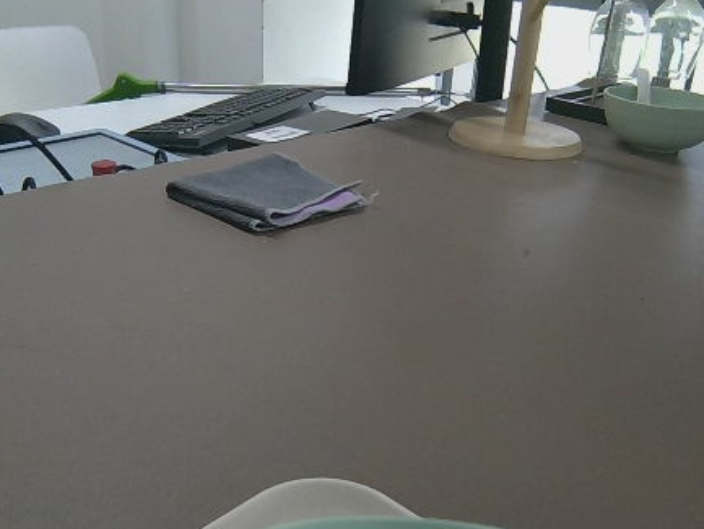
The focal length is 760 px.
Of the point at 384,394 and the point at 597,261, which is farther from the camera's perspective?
the point at 597,261

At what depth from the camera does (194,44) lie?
2511 millimetres

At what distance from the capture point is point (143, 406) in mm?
355

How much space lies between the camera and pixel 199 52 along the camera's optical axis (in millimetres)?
2507

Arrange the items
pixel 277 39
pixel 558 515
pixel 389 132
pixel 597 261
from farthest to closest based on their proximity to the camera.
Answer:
1. pixel 277 39
2. pixel 389 132
3. pixel 597 261
4. pixel 558 515

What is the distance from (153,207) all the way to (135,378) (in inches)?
10.06

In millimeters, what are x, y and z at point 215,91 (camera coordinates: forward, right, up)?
(1538, -274, 345)

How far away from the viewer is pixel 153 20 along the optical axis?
8.252 feet

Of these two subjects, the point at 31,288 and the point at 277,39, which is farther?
the point at 277,39

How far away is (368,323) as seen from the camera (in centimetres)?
44.4

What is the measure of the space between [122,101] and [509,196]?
3.156ft

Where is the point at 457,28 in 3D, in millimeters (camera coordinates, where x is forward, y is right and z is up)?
(1126, 155, 345)

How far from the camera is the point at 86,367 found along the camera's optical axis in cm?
38.4

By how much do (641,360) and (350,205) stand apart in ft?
0.924

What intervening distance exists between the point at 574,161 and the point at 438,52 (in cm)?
35.9

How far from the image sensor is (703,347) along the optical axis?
17.29 inches

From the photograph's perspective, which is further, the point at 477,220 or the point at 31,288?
the point at 477,220

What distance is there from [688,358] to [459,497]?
0.633 feet

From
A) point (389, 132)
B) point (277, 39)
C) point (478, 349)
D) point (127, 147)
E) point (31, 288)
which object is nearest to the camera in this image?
point (478, 349)

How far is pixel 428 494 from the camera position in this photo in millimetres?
309

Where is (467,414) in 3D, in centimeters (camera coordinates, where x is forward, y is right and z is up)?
(36.4, 5.6, -7.3)

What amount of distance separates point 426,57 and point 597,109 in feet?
0.794

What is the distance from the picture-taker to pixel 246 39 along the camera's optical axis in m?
2.360
